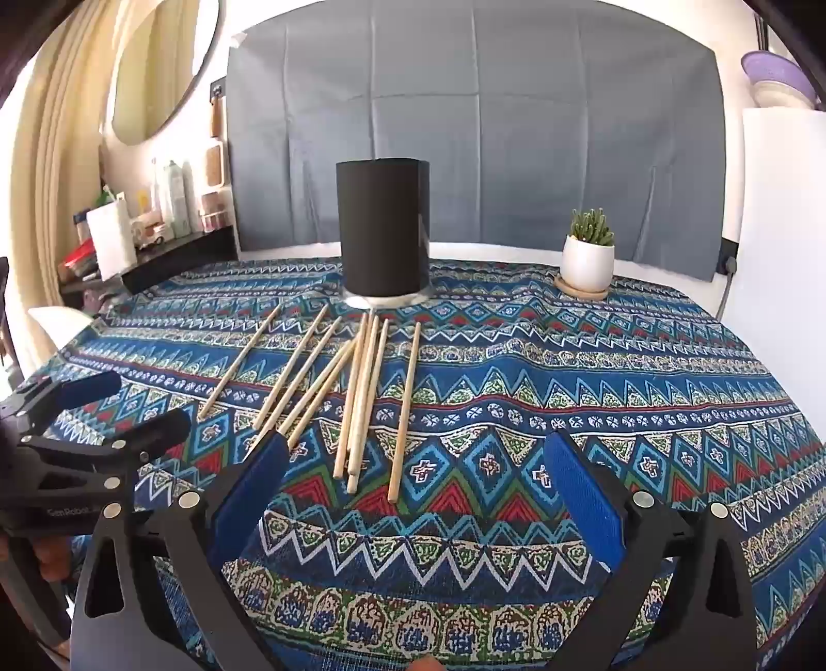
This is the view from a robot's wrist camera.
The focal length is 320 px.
Input: For someone standing behind the camera and looking the same way, is the small potted succulent near (x=586, y=269) to their left or right?
A) left B) right
Output: B
Input: Sliding the small potted succulent near (x=586, y=269) straight sideways out of the frame, which way is the shorter trip, left or right?
A) right B) left
Output: A
